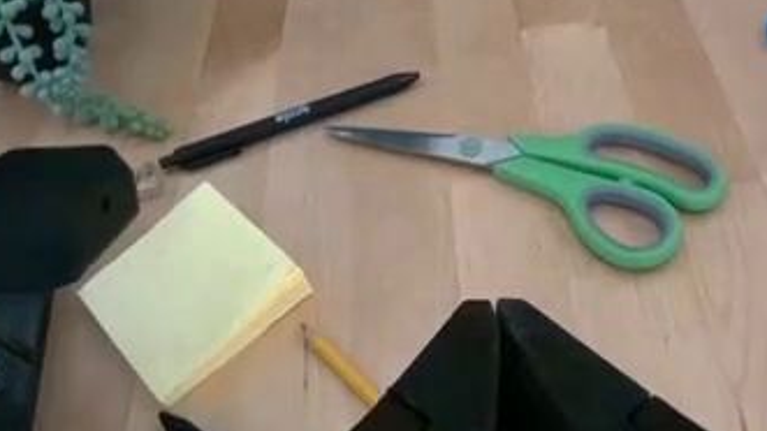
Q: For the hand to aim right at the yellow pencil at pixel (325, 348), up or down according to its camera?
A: Go down.
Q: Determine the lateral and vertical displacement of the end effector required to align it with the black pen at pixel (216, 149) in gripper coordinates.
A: Go 11.8 cm left and 5.0 cm down.
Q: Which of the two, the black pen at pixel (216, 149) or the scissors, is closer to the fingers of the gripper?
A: The closer one is the scissors.
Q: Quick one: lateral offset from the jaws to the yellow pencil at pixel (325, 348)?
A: From here, 5.1 cm left.
